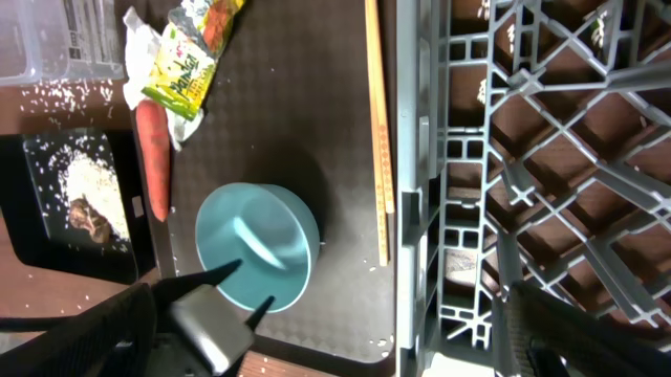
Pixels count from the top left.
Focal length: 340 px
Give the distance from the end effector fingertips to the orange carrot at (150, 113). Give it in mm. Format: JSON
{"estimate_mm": 321}
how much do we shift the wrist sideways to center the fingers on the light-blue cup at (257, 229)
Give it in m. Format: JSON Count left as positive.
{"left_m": 0.076}
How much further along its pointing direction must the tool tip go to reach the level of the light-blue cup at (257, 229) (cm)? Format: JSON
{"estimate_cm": 22.0}
